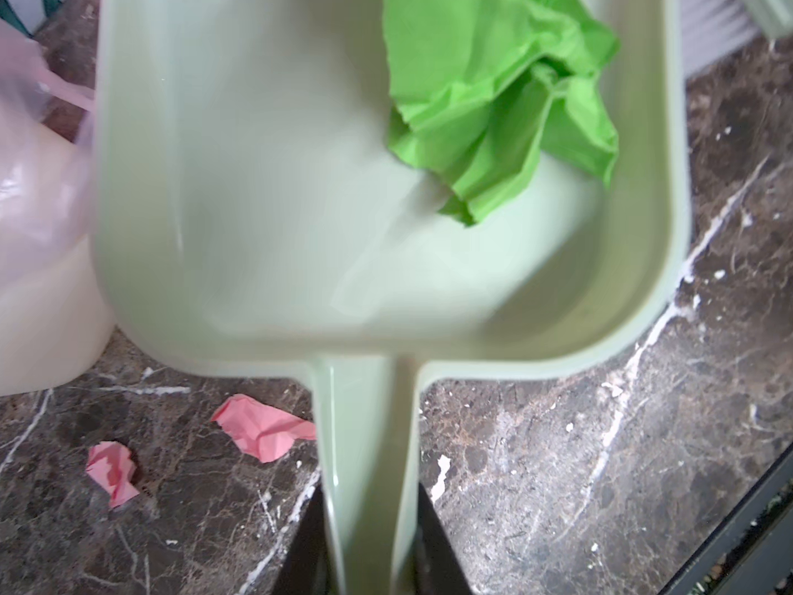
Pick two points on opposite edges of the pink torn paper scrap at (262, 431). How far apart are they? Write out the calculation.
Real size ~ 6.3 cm
Edge pixels: (216, 412), (292, 444)
Size in the image = sqrt((292 - 216)**2 + (444 - 412)**2) = 82 px
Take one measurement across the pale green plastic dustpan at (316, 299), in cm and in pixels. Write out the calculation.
Real size ~ 10.7 cm
Edge pixels: (109, 299), (667, 299)
Size in the image = 667 - 109 = 558 px
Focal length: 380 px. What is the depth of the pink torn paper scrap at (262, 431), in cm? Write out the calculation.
Depth = focal length * real size / size in the image = 380 * 6.3 / 82 = 29.2 cm
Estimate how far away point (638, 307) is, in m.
0.068
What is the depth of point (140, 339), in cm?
7.5
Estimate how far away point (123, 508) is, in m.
0.305
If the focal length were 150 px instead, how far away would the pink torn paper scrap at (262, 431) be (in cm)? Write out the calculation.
Depth = focal length * real size / size in the image = 150 * 6.3 / 82 = 11.5 cm
